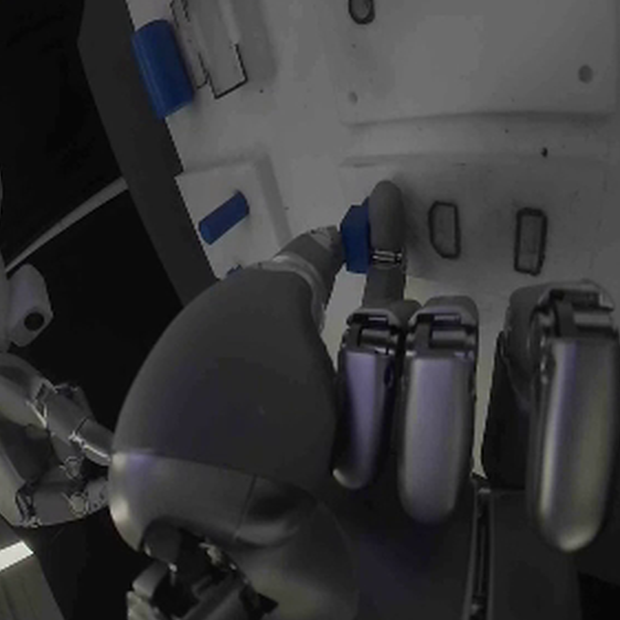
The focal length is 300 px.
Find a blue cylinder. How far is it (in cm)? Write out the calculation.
Pixel: (237, 208)
Edges: (201, 236), (246, 201)
Span in pixels = sqrt((246 - 201)^2 + (236 - 201)^2) = 57 px
Real span: about 4.0 cm
Distance from the camera = focal length * real span / span in pixels = 300 * 4.0 / 57 = 21.1 cm
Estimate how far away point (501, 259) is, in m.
0.114
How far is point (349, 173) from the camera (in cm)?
14.8
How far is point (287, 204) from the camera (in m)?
0.208
